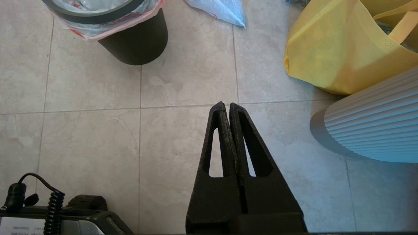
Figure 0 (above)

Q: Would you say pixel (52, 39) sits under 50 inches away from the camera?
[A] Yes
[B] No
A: A
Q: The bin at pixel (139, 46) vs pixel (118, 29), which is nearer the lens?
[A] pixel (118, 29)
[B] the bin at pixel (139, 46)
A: A
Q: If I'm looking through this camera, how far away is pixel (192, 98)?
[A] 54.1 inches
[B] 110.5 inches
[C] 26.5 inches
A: C
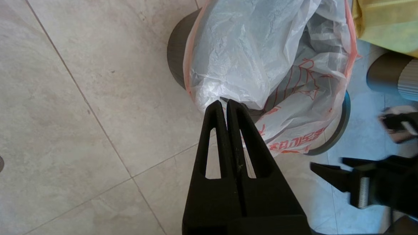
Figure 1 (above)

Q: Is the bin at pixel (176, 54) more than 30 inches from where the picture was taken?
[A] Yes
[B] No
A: B
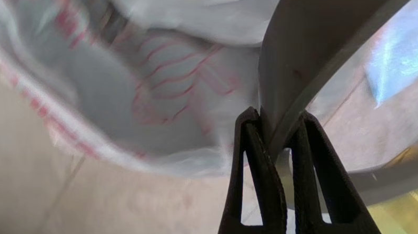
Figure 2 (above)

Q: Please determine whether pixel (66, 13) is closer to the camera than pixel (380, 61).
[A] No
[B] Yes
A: B
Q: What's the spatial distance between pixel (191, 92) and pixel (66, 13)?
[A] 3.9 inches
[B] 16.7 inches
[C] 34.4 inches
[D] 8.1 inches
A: A
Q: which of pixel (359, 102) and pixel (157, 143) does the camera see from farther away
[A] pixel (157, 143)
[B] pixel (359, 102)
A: B
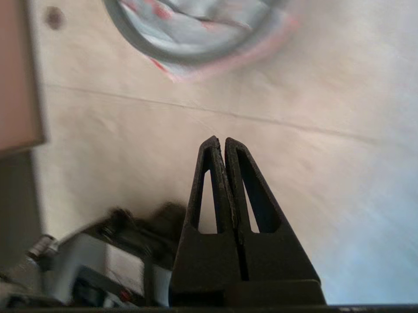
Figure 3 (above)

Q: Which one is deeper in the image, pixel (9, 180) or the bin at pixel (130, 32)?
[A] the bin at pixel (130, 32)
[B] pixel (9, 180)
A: B
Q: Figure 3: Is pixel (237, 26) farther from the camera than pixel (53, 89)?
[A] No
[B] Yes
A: A
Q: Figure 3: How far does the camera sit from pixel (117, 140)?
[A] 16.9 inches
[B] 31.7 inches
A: B
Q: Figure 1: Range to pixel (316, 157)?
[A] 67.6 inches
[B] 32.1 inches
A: B
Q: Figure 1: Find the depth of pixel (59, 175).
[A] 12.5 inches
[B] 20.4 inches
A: B
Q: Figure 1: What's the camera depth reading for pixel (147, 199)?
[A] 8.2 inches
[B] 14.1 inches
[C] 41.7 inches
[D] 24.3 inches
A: D
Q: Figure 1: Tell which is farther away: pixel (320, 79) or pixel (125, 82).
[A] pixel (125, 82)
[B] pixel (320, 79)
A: A
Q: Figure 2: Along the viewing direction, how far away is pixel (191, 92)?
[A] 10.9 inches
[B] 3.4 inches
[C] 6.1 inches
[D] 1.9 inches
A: A
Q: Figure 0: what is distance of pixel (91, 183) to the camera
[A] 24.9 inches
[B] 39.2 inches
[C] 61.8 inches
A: A
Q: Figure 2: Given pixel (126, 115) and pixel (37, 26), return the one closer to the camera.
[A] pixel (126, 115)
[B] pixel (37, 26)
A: B
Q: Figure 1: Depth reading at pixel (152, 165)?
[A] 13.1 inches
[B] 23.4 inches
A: B
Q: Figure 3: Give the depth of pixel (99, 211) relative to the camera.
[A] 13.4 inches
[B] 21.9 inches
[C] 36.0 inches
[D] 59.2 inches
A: C
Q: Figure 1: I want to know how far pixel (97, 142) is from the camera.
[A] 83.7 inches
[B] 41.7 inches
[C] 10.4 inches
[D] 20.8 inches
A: D
